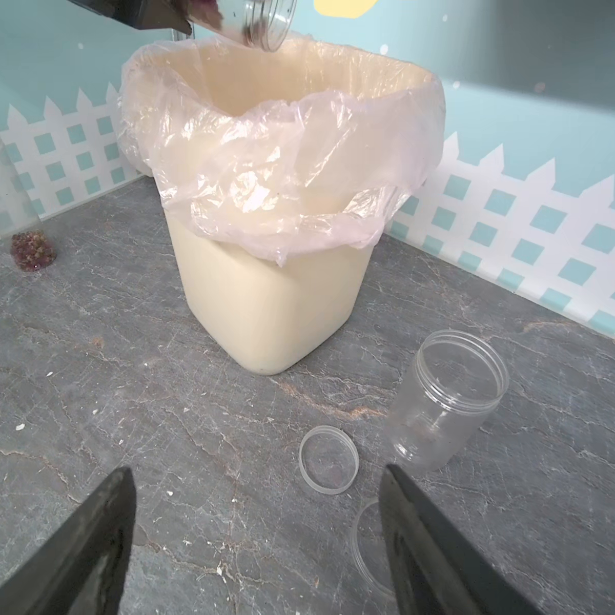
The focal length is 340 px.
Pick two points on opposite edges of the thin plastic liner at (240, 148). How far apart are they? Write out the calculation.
Actual size ≈ 25.6 cm
Edges: (119, 143), (440, 157)
Size in pixels = √((440 − 119)² + (157 − 143)²) = 321 px
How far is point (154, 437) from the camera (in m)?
0.35
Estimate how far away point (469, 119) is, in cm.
48.0
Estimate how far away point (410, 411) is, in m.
0.29
